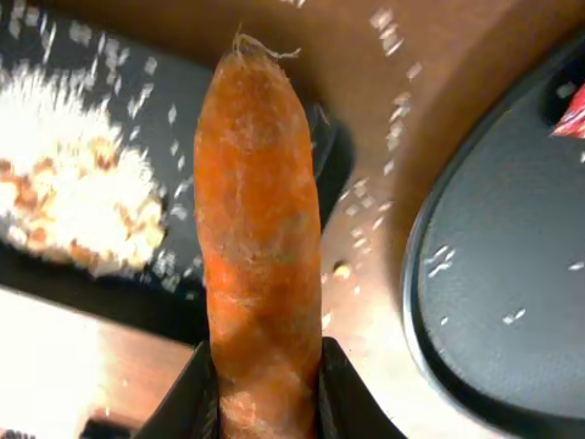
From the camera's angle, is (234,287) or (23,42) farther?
(23,42)

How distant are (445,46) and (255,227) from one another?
0.194m

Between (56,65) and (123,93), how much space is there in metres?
0.042

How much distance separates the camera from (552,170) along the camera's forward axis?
0.242 meters

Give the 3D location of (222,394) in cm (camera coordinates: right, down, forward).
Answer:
(-1.5, 3.7, 8.2)

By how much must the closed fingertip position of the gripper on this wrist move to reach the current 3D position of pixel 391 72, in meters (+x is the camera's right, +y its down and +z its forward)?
(0.061, -0.116, 0.130)

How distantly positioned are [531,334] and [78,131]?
350mm

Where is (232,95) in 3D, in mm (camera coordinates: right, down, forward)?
(-11, -23, 72)

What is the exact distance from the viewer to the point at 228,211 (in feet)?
0.247

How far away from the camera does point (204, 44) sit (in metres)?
0.222

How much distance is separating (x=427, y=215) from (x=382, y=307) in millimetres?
86

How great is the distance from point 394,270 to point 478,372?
120 millimetres

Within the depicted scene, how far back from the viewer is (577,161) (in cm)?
23.9

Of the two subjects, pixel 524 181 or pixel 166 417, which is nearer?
pixel 166 417

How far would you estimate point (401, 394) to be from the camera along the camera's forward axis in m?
0.344

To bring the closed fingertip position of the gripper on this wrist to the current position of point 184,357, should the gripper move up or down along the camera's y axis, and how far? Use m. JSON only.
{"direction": "down", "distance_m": 0.085}

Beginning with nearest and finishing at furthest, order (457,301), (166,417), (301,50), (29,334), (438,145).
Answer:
1. (166,417)
2. (301,50)
3. (438,145)
4. (457,301)
5. (29,334)

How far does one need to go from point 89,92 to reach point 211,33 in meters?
0.084

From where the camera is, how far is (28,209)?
273mm

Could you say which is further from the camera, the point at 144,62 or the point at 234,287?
the point at 144,62

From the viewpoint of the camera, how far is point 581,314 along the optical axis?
0.949ft

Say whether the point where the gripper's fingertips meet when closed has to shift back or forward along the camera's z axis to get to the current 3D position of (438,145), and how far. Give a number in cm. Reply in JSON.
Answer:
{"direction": "forward", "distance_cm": 14.8}

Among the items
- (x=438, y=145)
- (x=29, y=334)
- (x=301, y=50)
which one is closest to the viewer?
(x=301, y=50)

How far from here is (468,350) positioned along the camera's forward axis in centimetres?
31.2

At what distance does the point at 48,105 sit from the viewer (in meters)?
0.239

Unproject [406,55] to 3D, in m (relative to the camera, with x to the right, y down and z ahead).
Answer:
(0.062, -0.090, 0.220)

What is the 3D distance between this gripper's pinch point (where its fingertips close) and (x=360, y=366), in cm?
26.0
